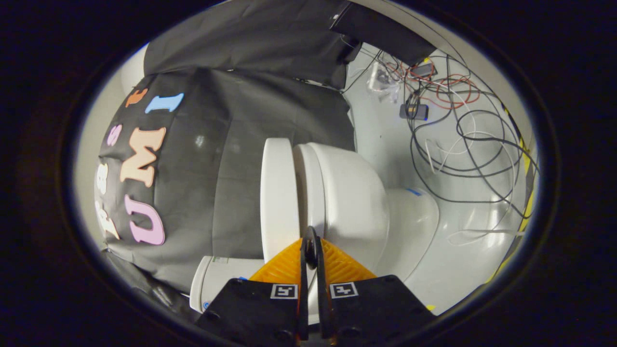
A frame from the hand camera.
* **distance camera to the point at (294, 107):** 73 cm.
* **distance camera to the point at (194, 127):** 55 cm.
* **distance camera to the point at (304, 135):** 75 cm.
* **distance camera to the point at (443, 213):** 26 cm.
* **distance camera to the point at (355, 90):** 70 cm.
